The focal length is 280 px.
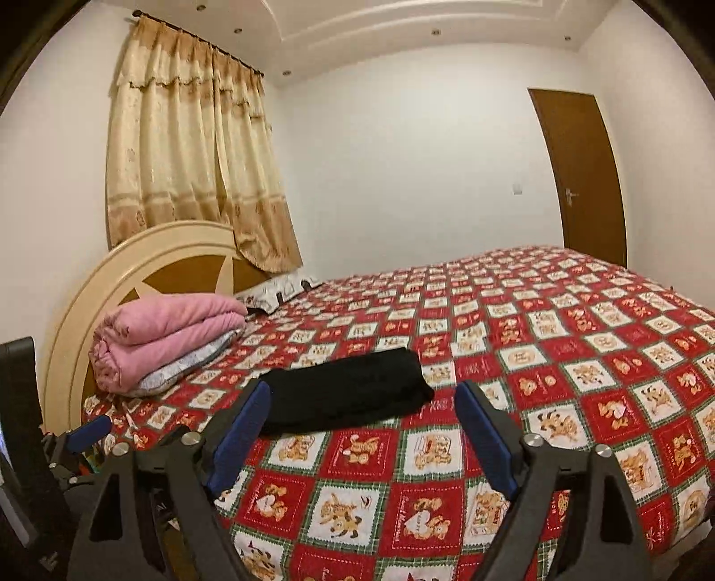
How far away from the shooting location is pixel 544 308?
59.5cm

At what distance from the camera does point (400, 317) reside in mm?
799

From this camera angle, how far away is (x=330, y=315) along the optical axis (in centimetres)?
99.3

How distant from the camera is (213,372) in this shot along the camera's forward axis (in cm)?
67.4

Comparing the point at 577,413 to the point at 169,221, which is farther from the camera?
the point at 169,221

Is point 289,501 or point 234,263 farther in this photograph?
point 234,263

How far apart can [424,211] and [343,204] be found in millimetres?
740

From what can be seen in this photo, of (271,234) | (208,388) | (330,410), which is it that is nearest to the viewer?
(330,410)

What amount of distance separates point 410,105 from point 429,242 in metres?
1.368

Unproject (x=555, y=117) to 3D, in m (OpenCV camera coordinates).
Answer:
(1.889, -1.835, 1.648)

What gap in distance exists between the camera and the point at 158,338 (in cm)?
62.5

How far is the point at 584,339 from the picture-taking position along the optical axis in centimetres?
41.3

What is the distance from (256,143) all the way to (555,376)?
2213mm

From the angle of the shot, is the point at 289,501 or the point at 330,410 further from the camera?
the point at 330,410

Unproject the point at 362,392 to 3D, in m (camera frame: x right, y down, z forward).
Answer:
(0.004, 0.132, 0.418)

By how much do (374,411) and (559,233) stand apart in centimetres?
267.1

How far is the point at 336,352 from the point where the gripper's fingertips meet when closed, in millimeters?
554

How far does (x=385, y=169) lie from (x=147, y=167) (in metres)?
1.950

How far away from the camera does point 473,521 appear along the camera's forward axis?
19.7cm

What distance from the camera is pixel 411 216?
2337 millimetres

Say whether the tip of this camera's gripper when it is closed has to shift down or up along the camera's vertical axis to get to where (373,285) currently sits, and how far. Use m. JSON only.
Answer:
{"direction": "up", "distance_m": 0.143}

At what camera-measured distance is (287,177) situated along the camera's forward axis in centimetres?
235.8

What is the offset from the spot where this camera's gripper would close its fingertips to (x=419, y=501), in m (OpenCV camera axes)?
(0.064, 0.175, 0.112)

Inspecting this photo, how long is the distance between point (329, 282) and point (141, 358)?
1249mm

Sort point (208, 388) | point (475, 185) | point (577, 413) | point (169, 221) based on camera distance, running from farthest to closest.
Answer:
point (475, 185) → point (169, 221) → point (208, 388) → point (577, 413)

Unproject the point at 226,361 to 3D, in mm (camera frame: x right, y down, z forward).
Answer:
(-407, 163, 756)

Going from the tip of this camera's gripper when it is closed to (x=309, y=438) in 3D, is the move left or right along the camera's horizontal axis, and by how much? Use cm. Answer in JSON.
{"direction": "left", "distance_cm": 7.8}
